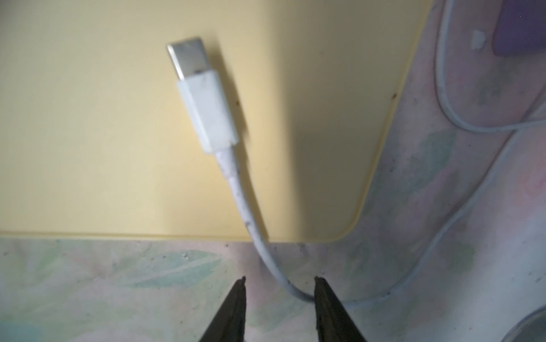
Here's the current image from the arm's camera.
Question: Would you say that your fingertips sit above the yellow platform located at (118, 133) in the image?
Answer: no

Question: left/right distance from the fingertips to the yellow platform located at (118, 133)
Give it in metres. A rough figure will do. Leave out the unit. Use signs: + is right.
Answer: -0.05

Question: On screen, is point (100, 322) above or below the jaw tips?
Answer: below

